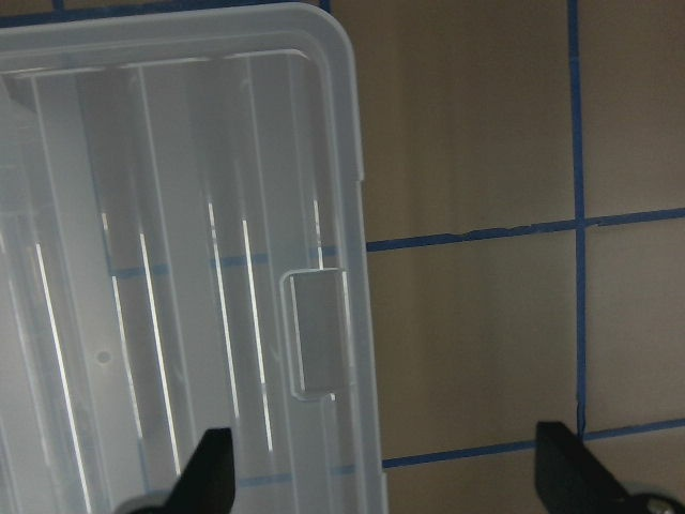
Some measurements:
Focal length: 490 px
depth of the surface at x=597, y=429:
54.7 centimeters.
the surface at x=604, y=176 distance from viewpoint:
49.8 centimeters.
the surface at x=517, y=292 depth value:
51.2 centimeters.
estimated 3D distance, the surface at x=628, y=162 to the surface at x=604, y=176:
2.8 centimeters.
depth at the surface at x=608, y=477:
11.5 centimeters.
